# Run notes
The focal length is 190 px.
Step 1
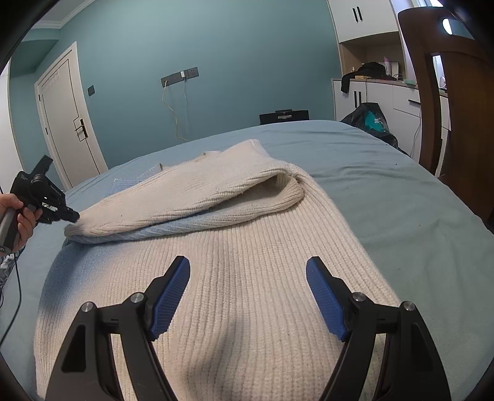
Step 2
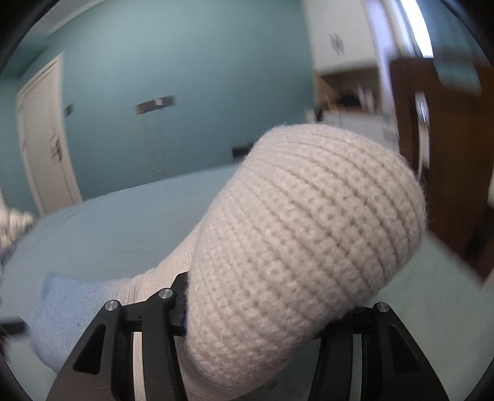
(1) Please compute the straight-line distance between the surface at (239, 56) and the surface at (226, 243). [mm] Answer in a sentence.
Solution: The vector from the surface at (239, 56) to the surface at (226, 243) has a length of 1848 mm.
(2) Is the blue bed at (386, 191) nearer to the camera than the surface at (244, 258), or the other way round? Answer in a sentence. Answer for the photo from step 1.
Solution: In the comparison between the surface at (244, 258) and the blue bed at (386, 191), the closer to the camera is the surface at (244, 258).
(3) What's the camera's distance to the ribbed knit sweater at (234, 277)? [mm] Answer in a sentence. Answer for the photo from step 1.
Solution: Seen from the camera, the ribbed knit sweater at (234, 277) lies at a depth of 147 mm.
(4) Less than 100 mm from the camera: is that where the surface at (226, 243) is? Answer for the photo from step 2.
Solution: yes
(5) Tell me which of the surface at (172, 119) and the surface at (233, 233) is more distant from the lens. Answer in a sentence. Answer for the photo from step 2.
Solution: When the surface at (172, 119) and the surface at (233, 233) are compared by camera distance, the farther is the surface at (172, 119).
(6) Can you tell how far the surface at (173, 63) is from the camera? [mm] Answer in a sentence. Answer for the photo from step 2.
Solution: The surface at (173, 63) appears at a camera distance of 1184 mm.
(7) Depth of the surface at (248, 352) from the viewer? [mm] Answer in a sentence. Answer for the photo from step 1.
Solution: Seen from the camera, the surface at (248, 352) lies at a depth of 94 mm.
